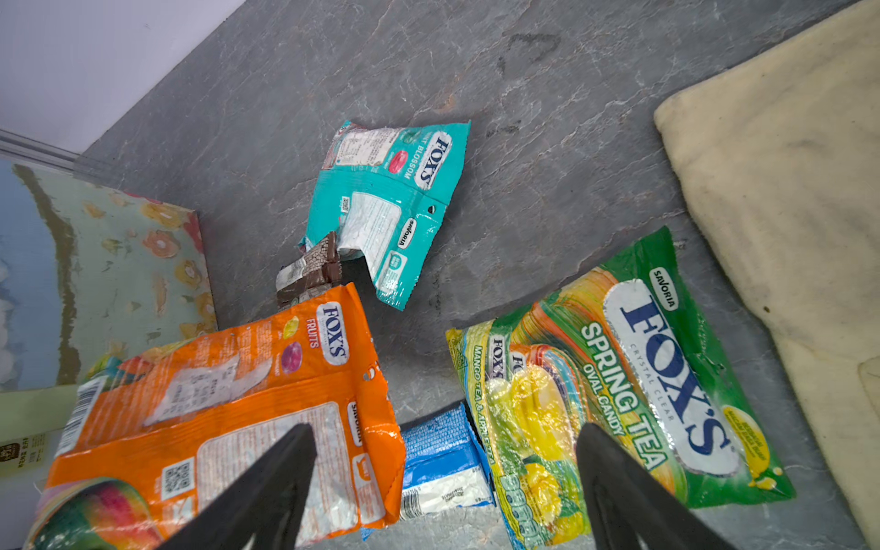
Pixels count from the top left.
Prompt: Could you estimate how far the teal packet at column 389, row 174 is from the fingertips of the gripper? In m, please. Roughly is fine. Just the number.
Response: 0.17

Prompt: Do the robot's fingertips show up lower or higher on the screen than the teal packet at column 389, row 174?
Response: Lower.

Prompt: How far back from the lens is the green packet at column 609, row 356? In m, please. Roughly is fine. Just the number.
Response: 0.17

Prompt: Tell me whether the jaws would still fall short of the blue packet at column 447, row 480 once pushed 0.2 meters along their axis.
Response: Nope.

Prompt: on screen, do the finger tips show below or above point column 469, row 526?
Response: Above.

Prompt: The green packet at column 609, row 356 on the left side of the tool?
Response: Nope.

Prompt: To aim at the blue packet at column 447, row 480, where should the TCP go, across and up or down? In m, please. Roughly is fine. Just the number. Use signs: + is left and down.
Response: (+0.00, +0.13)

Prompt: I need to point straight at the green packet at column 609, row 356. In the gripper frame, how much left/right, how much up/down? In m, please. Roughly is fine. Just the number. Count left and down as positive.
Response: (-0.09, +0.03)

